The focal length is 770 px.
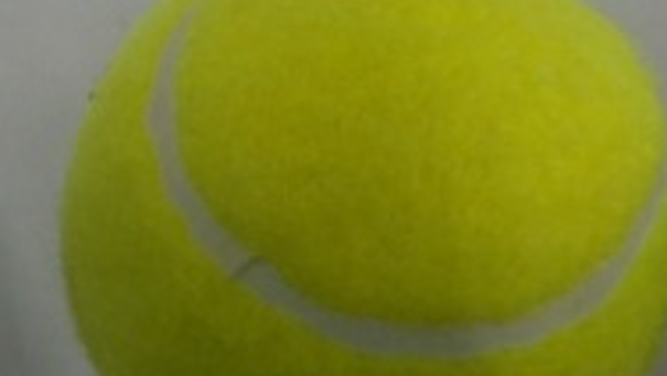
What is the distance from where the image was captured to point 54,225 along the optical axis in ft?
0.404

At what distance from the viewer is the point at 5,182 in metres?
0.123

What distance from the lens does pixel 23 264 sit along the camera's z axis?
0.123 m

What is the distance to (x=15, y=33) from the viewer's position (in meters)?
0.123

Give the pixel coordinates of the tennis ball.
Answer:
(370,228)

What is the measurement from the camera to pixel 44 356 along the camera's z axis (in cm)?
12.3
